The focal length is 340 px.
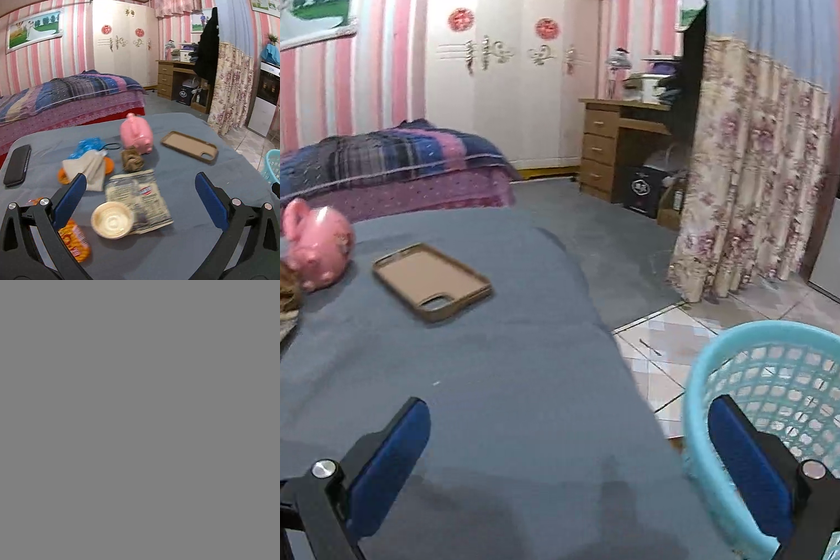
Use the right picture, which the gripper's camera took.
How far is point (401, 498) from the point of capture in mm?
137

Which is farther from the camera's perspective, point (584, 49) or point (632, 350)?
point (584, 49)

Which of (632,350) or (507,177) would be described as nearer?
(632,350)

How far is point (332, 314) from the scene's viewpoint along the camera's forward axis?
269 mm

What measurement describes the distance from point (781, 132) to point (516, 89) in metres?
2.168

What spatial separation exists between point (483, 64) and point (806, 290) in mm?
2679

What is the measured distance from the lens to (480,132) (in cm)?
250.5

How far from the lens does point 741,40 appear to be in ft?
2.372

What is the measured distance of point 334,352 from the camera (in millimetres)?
226

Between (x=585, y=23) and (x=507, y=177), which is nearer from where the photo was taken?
(x=507, y=177)

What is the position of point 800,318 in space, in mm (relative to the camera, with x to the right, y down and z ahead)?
(1027, 150, 1185)

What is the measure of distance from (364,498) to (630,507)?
0.446 feet

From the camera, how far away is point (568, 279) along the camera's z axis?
34.8 cm

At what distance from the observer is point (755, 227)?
1123 millimetres

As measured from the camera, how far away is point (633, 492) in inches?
5.98

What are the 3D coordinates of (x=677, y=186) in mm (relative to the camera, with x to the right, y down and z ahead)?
(716, -579, 1943)

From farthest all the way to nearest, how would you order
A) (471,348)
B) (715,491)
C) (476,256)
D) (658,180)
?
1. (658,180)
2. (476,256)
3. (471,348)
4. (715,491)

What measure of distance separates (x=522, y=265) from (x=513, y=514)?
0.258m

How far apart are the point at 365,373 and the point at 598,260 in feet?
4.511

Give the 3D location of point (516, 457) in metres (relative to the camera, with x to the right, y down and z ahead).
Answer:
(-0.025, 0.098, 0.170)

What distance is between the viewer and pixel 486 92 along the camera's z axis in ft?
7.778

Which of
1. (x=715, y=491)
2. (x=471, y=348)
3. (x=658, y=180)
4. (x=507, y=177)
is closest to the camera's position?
(x=715, y=491)

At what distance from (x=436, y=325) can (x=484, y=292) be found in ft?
0.179
